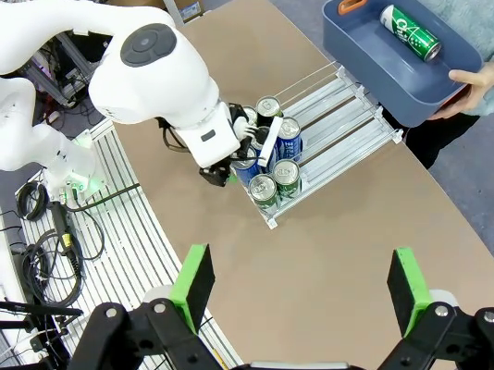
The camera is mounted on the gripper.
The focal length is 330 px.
Input: Grasp planning: width of the dark can at (287, 171), in centimeters? Roughly is fine.
Output: 5
Input: Which is farther away in this picture, the rack at (344, 128) or the green can at (424, 44)?
Output: rack
Input: how far between the rack at (344, 128) and the dark can at (287, 171)
In centimeters, please. Roughly is fine.
Output: 24
